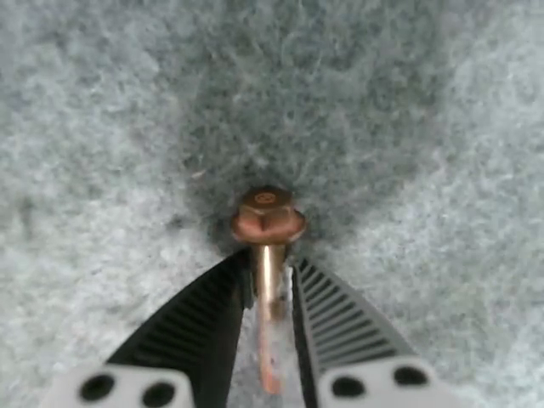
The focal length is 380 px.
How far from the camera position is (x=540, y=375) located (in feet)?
0.468

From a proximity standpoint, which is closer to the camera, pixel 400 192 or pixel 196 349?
pixel 196 349

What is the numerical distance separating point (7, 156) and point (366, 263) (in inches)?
4.07

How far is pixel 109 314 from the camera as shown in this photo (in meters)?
0.116

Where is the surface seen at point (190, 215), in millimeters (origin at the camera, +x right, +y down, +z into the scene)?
(-23, 3, 107)

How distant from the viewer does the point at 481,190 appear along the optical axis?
0.371ft

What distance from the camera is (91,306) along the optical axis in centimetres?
11.5

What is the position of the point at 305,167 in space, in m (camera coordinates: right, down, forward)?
(0.009, -0.010, 0.106)

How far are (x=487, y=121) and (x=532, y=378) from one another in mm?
103

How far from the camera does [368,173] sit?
0.108m

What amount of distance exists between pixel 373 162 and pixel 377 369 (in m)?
0.055

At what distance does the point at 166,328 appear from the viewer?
0.091 meters

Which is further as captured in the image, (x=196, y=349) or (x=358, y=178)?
(x=358, y=178)

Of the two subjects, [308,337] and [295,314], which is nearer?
[308,337]

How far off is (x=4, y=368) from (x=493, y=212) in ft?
0.523

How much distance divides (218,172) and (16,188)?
0.172ft

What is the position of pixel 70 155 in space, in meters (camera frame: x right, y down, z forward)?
(-0.052, -0.012, 0.099)

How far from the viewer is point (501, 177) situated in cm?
11.2

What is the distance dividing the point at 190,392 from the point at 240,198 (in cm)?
5.1

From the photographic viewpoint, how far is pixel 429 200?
113 millimetres

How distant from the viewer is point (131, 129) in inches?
3.85
